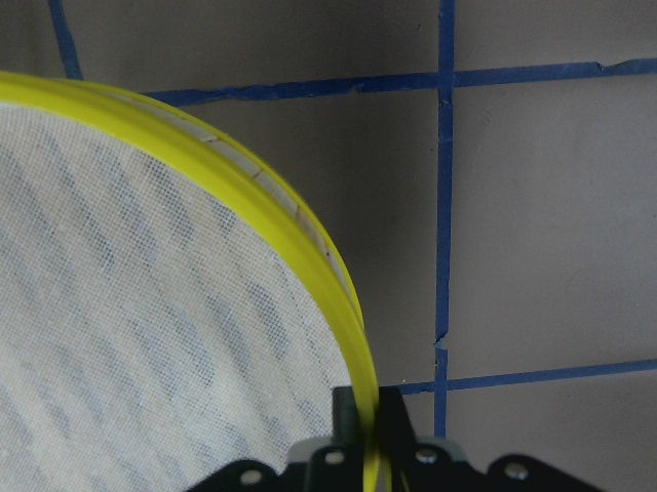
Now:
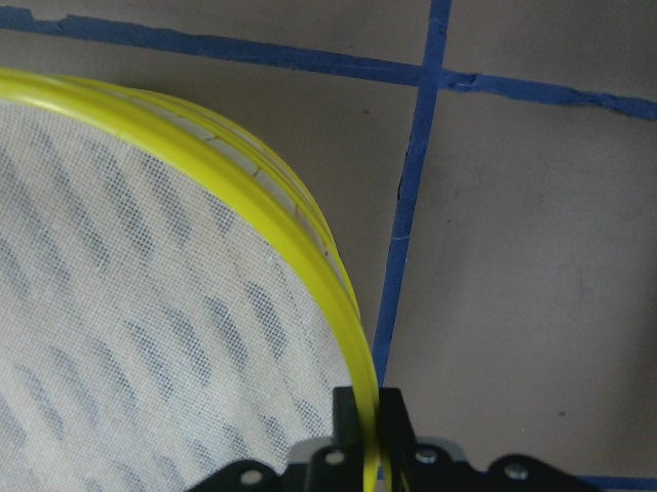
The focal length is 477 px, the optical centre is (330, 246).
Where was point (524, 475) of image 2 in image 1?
on the gripper
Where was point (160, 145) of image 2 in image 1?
moved
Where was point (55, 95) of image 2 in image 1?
moved
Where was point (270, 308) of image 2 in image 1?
moved
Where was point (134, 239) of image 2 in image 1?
moved
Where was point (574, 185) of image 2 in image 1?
hidden
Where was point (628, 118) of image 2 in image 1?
[252, 102]
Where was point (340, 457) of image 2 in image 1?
on the gripper
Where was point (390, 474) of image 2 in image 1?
on the gripper
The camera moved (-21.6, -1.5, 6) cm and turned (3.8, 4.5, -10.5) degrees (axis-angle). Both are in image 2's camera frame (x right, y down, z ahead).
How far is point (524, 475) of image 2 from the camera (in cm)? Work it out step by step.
Same point in image 1: it moves with the camera, so can't triangulate
Depth by eye ≈ 10.3 cm
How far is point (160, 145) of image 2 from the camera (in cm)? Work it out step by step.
Same point in image 1: it moved, so can't triangulate
Depth by eye ≈ 11.4 cm
